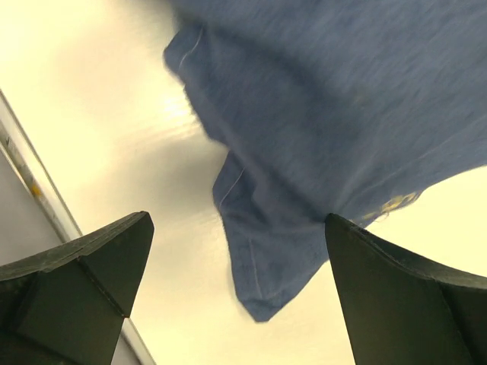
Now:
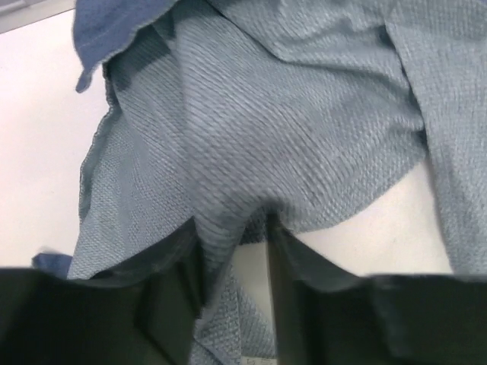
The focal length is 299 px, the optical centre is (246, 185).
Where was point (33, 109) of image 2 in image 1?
out of view
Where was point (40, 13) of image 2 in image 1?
out of view
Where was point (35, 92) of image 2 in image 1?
out of view
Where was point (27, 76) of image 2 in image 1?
out of view
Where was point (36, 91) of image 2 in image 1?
out of view
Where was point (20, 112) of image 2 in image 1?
out of view
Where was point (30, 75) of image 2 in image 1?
out of view
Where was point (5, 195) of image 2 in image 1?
out of view
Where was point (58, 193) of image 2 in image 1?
out of view
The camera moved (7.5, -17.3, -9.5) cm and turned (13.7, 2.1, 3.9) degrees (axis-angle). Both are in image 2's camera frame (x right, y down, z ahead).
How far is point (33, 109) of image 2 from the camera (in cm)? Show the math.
In image 1: out of view, so can't triangulate
Depth ≈ 30.6 cm
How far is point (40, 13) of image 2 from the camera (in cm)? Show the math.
In image 1: out of view, so can't triangulate
Depth ≈ 30.9 cm
